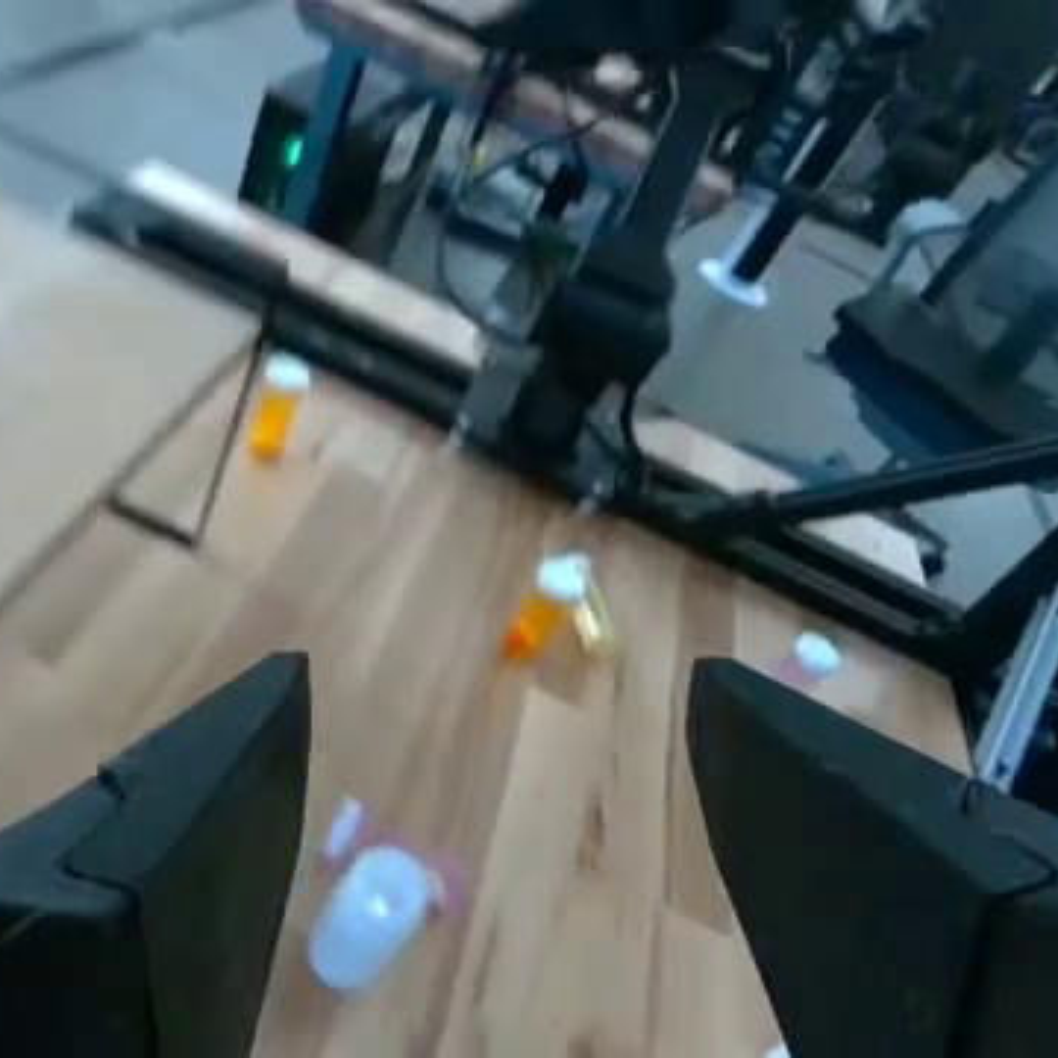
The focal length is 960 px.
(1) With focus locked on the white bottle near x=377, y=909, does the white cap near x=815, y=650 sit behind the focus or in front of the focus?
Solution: behind the focus
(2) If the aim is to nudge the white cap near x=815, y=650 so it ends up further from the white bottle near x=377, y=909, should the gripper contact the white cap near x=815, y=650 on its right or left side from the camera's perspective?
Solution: left
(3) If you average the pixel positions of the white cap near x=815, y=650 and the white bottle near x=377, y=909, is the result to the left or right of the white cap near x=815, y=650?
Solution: left
